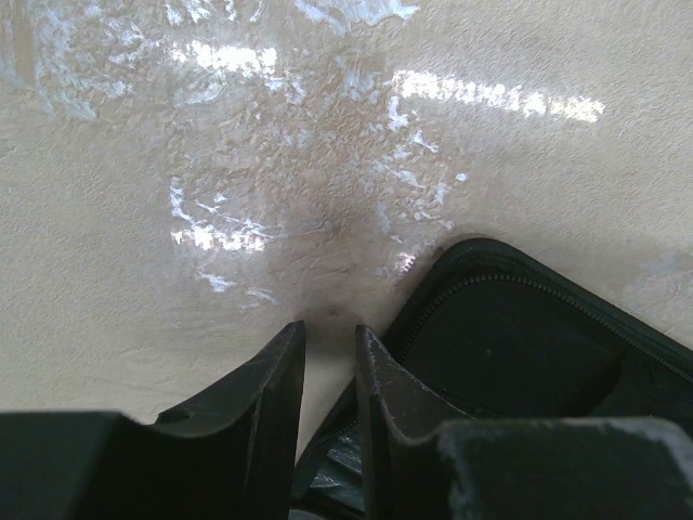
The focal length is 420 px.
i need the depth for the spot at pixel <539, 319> Roughly 14.6 centimetres.
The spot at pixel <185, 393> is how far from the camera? Roughly 16.0 centimetres.
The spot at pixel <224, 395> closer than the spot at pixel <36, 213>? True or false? True
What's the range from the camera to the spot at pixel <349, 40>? I'd say 11.7 centimetres.
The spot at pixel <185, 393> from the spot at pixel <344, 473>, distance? Around 7.2 centimetres, point to point.
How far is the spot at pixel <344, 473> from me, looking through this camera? The spot at pixel <344, 473> sits about 17.4 centimetres away.
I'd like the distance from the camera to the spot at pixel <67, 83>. 11.9 centimetres.
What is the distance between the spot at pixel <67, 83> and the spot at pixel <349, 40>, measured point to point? They're about 8.1 centimetres apart.
